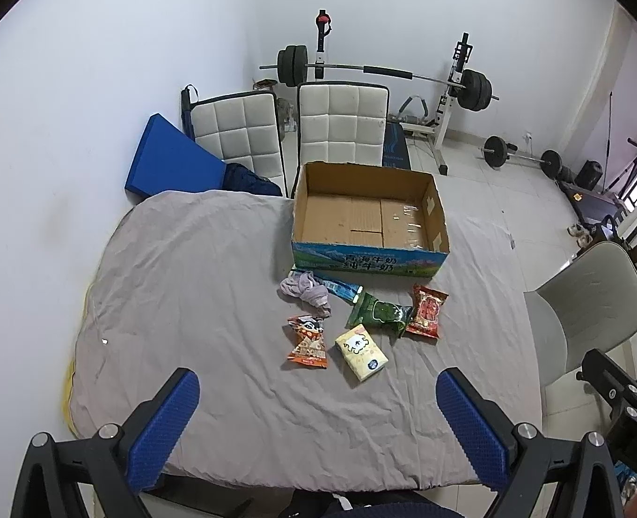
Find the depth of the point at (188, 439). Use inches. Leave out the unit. 17.0
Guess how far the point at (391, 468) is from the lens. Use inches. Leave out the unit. 16.2
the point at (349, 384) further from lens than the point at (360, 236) No
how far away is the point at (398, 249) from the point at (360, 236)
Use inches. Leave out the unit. 6.2
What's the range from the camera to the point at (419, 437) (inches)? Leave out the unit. 17.5
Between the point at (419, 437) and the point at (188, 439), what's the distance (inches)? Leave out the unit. 17.7
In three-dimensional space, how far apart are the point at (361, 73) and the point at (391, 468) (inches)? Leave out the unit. 93.3
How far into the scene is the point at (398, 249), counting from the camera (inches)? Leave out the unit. 22.1
